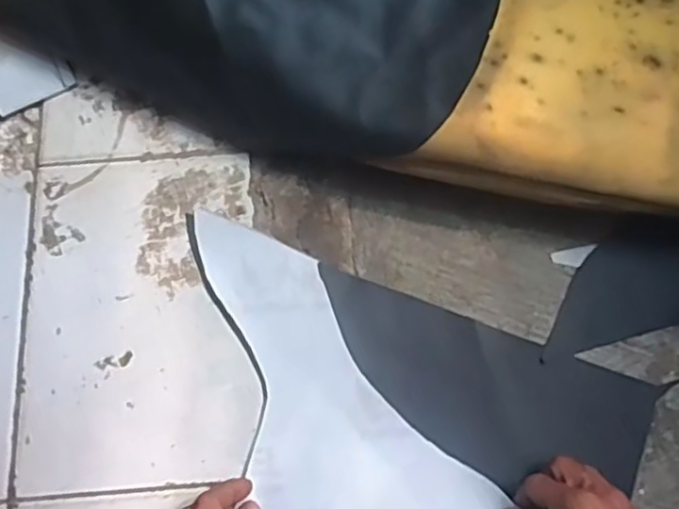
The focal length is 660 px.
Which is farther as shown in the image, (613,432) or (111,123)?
(111,123)

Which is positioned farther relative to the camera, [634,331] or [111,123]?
[111,123]

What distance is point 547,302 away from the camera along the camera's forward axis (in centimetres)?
59.8

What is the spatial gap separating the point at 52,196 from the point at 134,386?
0.20m

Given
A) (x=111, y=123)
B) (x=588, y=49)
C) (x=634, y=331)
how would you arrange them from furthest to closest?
1. (x=111, y=123)
2. (x=634, y=331)
3. (x=588, y=49)

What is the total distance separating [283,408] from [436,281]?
6.91 inches

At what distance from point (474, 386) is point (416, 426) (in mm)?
61

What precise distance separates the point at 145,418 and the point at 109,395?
3.8 centimetres

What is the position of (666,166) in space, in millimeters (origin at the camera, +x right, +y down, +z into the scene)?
(262, -71, 521)

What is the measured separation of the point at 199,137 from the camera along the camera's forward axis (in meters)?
0.64

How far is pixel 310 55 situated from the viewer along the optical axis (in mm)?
550

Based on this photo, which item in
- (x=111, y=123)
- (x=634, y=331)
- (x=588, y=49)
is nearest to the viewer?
(x=588, y=49)

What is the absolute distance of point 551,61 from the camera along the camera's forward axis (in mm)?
527

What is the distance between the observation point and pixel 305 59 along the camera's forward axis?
0.55m

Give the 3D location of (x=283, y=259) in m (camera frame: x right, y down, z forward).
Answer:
(-0.051, 0.004, 0.604)

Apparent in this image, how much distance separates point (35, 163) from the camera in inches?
25.28

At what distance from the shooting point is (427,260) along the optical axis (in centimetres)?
61.3

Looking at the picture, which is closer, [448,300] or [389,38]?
[389,38]

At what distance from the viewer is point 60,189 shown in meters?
0.63

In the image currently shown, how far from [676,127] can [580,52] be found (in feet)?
0.32

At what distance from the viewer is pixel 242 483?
1.796ft

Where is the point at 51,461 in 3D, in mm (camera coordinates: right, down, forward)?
(-240, 172, 572)

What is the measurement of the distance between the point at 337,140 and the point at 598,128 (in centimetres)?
21.6
